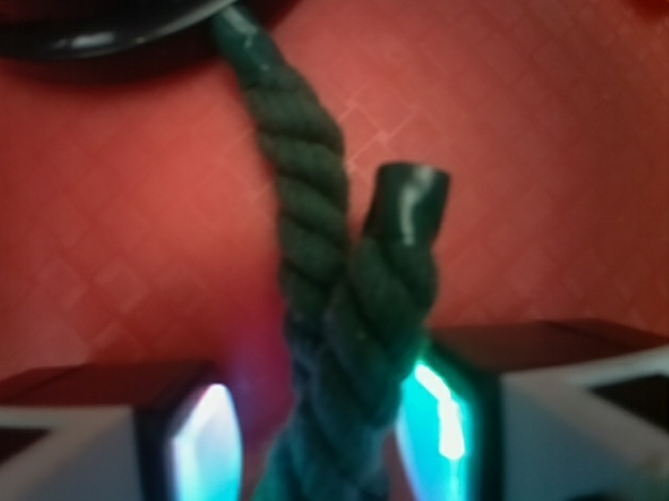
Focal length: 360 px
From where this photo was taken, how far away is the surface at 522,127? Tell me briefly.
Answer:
7.4 cm from the camera.
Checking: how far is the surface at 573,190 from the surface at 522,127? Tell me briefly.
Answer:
Around 1.7 cm.
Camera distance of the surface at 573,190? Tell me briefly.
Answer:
It's about 7.5 cm away.
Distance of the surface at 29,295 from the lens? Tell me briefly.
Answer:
Depth: 6.2 cm.
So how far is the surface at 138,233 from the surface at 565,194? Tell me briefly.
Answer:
Best guess: 8.7 cm.
